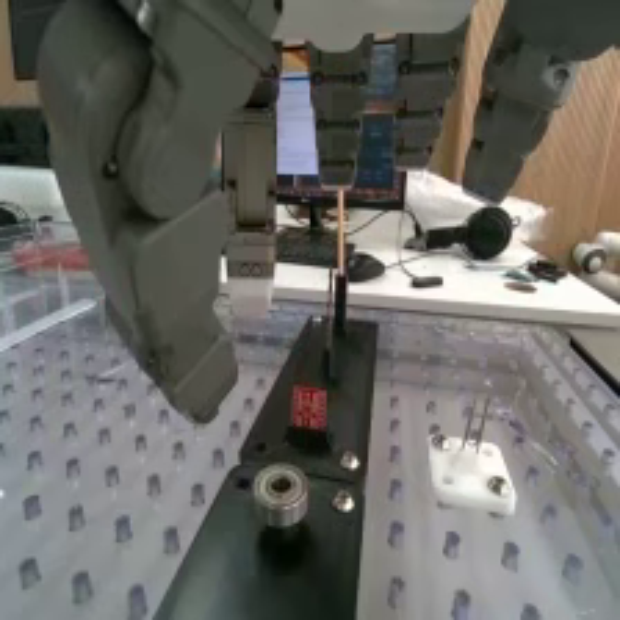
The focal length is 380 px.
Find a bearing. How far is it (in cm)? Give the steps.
Pixel: (280, 496)
Opposite edges: (256, 495), (305, 495)
Apparent size = 305 - 256 = 49 px
Real size: about 2.0 cm
Distance from the camera = focal length * real size / apparent size = 380 * 2.0 / 49 = 15.5 cm
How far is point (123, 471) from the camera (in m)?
0.20
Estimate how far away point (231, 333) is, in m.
0.35
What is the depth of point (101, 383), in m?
0.27
